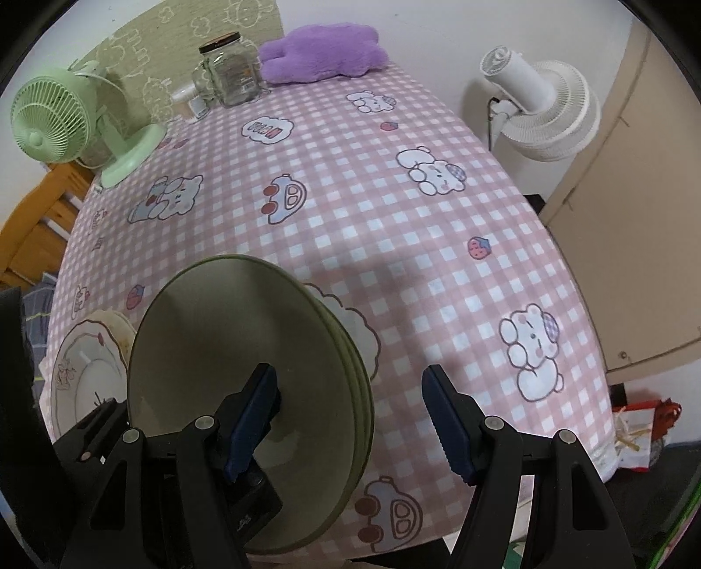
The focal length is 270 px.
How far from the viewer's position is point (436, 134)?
280mm

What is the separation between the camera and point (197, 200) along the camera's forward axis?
26.8cm

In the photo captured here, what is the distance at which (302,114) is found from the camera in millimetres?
313

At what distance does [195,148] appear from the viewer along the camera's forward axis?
1.040 feet

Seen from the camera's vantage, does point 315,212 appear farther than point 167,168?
No

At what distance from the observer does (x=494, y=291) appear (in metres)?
0.201

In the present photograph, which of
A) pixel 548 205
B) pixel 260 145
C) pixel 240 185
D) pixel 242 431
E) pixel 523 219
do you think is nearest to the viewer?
pixel 242 431

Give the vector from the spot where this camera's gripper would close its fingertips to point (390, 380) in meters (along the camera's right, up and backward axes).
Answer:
(0.029, -0.021, -0.055)

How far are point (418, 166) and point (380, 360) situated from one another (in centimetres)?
20.5

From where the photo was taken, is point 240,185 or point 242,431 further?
point 240,185

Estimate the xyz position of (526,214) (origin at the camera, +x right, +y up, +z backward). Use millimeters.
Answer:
(187, 90, -227)

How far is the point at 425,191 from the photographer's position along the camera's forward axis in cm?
24.3

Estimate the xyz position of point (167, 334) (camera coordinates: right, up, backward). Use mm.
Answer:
(-91, -17, -113)

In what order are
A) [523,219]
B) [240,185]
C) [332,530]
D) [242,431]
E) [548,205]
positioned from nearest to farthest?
[242,431], [332,530], [523,219], [240,185], [548,205]

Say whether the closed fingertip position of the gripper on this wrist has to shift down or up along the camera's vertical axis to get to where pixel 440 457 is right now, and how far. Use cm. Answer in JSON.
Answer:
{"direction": "down", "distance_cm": 7.5}

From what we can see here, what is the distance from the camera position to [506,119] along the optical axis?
426 mm

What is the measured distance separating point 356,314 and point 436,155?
0.681ft

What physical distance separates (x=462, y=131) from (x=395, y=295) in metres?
0.255

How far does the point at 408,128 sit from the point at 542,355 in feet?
0.981

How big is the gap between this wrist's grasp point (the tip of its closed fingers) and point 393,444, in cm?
8.0

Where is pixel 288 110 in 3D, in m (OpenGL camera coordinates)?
(-0.089, 0.283, -0.325)

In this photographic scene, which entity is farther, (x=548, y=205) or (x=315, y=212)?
(x=548, y=205)

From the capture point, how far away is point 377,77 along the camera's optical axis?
1.161 feet

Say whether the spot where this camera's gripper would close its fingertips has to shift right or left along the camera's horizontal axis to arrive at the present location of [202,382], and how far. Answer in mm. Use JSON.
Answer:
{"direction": "left", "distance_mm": 74}

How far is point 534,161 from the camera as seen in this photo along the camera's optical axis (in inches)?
30.83

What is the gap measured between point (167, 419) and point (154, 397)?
0.53 inches

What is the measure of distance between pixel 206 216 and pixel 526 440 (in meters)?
0.317
